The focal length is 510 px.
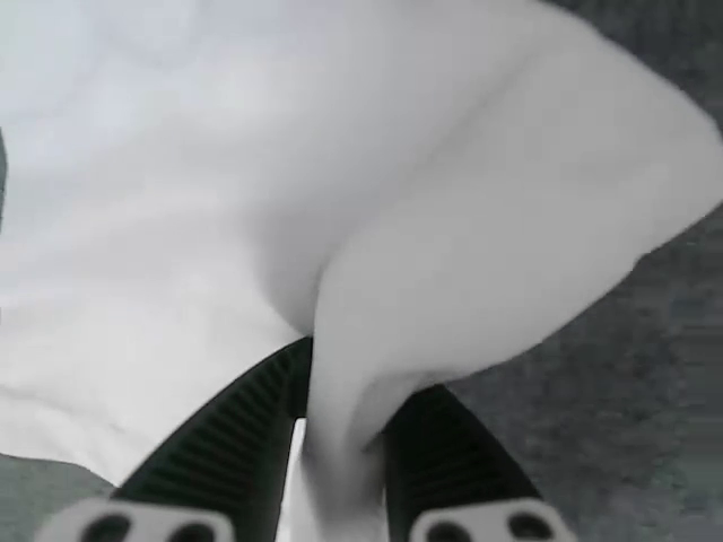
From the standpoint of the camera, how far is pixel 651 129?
143mm

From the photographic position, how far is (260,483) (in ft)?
0.320

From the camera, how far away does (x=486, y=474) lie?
3.92 inches

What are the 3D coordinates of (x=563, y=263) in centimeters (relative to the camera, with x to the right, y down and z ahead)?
(5.9, -0.2, 15.7)

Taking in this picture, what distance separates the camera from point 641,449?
0.610 feet

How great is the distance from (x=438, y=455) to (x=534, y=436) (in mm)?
94

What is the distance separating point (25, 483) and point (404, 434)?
0.178m

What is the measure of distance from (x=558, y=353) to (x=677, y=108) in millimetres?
81

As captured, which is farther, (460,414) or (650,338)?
(650,338)

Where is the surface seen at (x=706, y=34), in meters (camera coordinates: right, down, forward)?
(0.085, -0.060, 0.129)

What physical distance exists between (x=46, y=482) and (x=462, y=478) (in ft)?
0.607

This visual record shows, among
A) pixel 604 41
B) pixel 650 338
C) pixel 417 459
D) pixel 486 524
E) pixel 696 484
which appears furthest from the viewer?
pixel 696 484

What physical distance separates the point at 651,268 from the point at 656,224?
1.3 centimetres

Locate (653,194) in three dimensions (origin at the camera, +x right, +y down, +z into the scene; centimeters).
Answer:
(8.2, -2.2, 14.9)

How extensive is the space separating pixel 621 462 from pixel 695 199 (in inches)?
3.92

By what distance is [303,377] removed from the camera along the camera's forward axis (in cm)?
13.4

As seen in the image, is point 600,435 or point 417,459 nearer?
point 417,459

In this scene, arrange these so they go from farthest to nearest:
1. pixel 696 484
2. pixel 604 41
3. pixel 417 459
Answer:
pixel 696 484, pixel 604 41, pixel 417 459

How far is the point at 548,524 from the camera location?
0.082 metres

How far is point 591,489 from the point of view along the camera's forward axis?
195mm

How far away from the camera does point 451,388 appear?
0.576 feet

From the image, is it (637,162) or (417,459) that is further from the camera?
(637,162)

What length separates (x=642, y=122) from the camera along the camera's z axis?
0.468 ft
